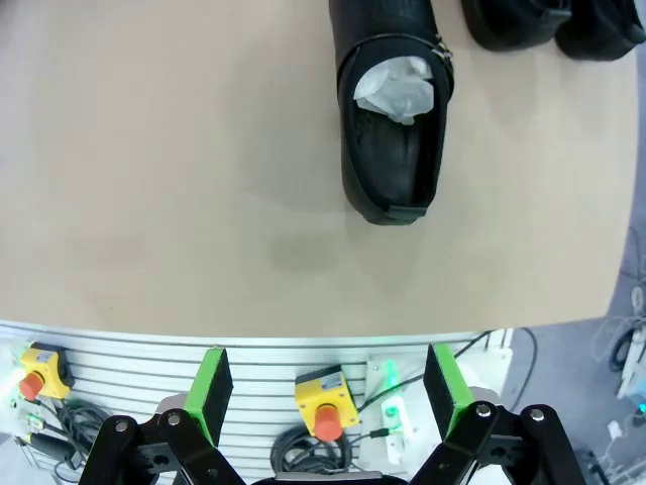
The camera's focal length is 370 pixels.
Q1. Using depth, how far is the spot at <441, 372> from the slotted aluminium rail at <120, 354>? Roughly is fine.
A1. 55 centimeters

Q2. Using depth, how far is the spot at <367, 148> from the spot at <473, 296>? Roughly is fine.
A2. 21 centimeters

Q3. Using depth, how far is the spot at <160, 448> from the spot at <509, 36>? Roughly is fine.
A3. 33 centimeters

